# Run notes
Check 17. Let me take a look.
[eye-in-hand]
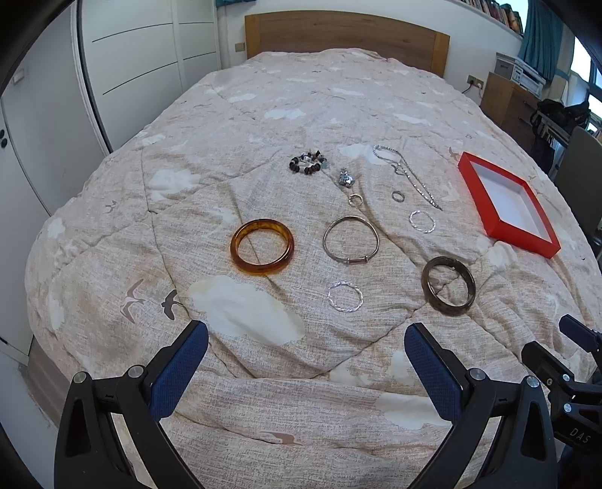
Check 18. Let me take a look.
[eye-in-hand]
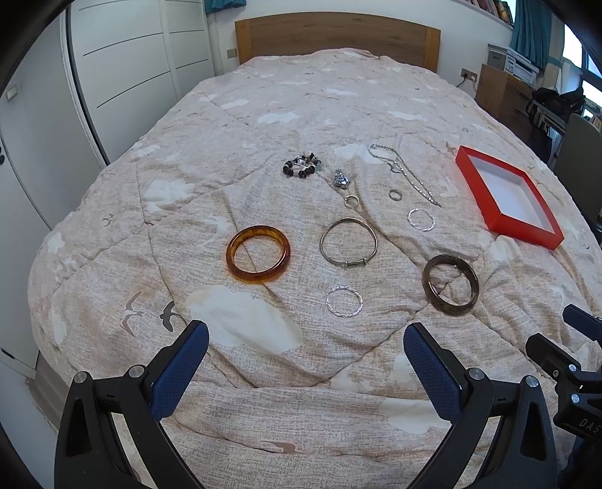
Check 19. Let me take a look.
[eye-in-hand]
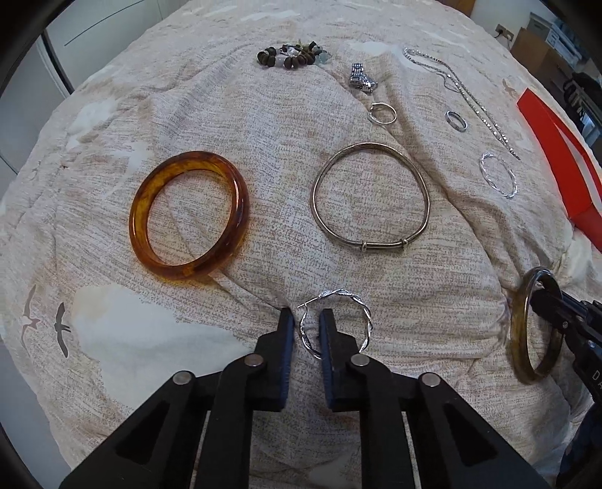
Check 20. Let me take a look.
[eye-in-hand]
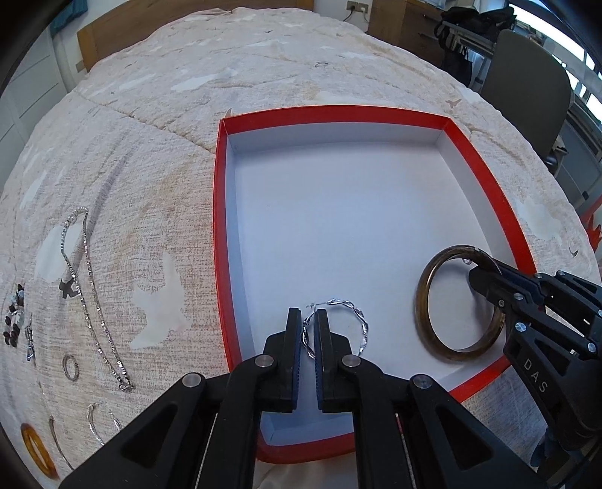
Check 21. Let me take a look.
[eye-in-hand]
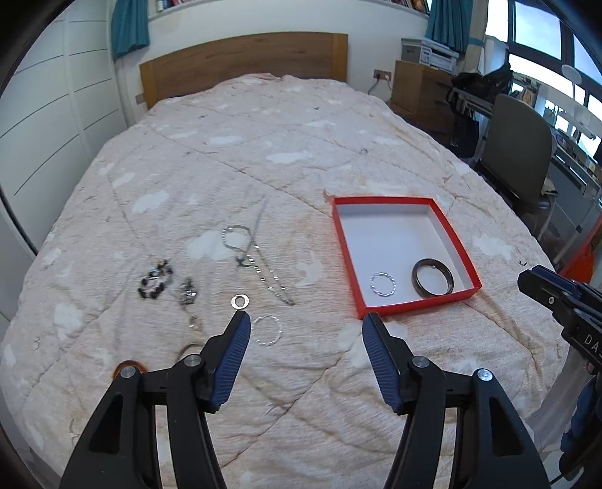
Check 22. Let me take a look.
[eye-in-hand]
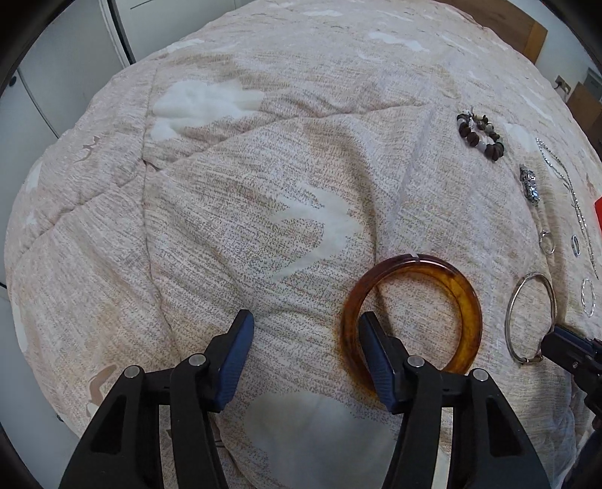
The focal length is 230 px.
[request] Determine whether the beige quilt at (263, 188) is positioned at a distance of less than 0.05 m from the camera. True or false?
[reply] False.
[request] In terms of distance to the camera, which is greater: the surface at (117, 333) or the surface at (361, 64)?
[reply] The surface at (361, 64).
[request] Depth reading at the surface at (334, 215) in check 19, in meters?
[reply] 0.117 m.
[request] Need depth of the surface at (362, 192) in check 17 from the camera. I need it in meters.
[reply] 0.312 m.
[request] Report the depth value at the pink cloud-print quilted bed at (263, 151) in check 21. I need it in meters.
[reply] 0.594 m.
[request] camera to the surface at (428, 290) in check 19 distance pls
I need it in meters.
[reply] 0.104 m.
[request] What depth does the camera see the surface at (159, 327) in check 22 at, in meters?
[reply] 0.083 m.
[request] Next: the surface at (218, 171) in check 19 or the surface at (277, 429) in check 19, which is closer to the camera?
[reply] The surface at (277, 429) in check 19.
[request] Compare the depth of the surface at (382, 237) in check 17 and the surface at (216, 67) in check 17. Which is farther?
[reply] The surface at (216, 67) in check 17.
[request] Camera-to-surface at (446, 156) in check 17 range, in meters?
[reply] 0.406 m.
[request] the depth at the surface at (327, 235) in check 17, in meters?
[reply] 0.283 m.
